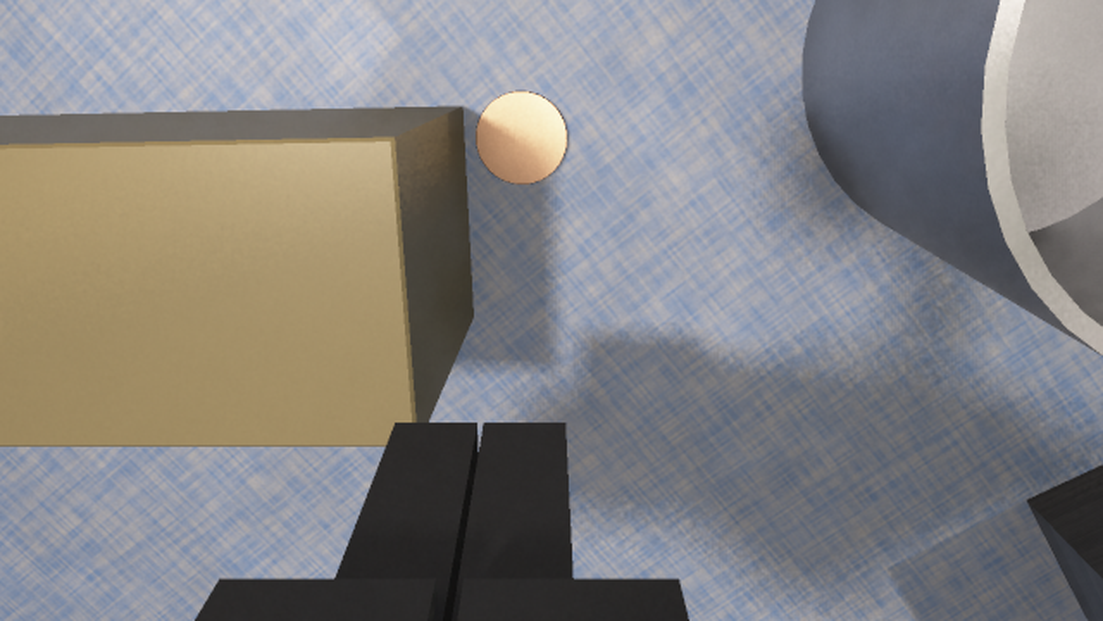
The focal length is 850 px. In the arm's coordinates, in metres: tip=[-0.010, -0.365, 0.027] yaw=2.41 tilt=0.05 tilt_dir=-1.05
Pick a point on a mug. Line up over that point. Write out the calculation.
Mug: pixel (943, 138)
Where the gripper would land: (524, 304)
Offset right in the picture ≈ 0.067 m
Offset up in the picture ≈ 0.052 m
Picture right, in the arm's axes = (cos(yaw), sin(yaw)) = (cos(2.41), sin(2.41)) = (-0.744, 0.668)
Picture up, in the arm's axes = (-sin(yaw), cos(yaw)) = (-0.668, -0.744)
Move = offset right × picture right + offset up × picture up = 0.067 × (-0.744, 0.668) + 0.052 × (-0.668, -0.744) = (-0.085, 0.006) m
New position = tip + move = (-0.010, -0.365) + (-0.085, 0.006) = (-0.095, -0.359) m
Length of the move = √((-0.085)² + 0.006²) = 0.085 m
Already lined up (within 0.02 m)? 0.085 ≥ 0.02, so no
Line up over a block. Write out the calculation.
Block: pixel (230, 275)
Where the gripper would land: (524, 304)
Offset right in the picture ≈ -0.045 m
Offset up in the picture ≈ 0.028 m
Picture right, in the arm's axes = (cos(yaw), sin(yaw)) = (cos(2.41), sin(2.41)) = (-0.744, 0.668)
Picture up, in the arm's axes = (-sin(yaw), cos(yaw)) = (-0.668, -0.744)
Move = offset right × picture right + offset up × picture up = -0.045 × (-0.744, 0.668) + 0.028 × (-0.668, -0.744) = (0.015, -0.051) m
New position = tip + move = (-0.010, -0.365) + (0.015, -0.051) = (0.005, -0.416) m
Length of the move = √(0.015² + (-0.051)²) = 0.053 m
Already lined up (within 0.02 m)? 0.053 ≥ 0.02, so no
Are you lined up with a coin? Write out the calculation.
Coin: pixel (521, 137)
Where the gripper would land: (524, 304)
Offset right in the picture ≈ -0.001 m
Offset up in the picture ≈ 0.043 m
Picture right, in the arm's axes = (cos(yaw), sin(yaw)) = (cos(2.41), sin(2.41)) = (-0.744, 0.668)
Picture up, in the arm's axes = (-sin(yaw), cos(yaw)) = (-0.668, -0.744)
Move = offset right × picture right + offset up × picture up = -0.001 × (-0.744, 0.668) + 0.043 × (-0.668, -0.744) = (-0.028, -0.033) m
New position = tip + move = (-0.010, -0.365) + (-0.028, -0.033) = (-0.038, -0.398) m
Length of the move = √((-0.028)² + (-0.033)²) = 0.043 m
Lined up (within 0.02 m)? 0.043 ≥ 0.02, so no
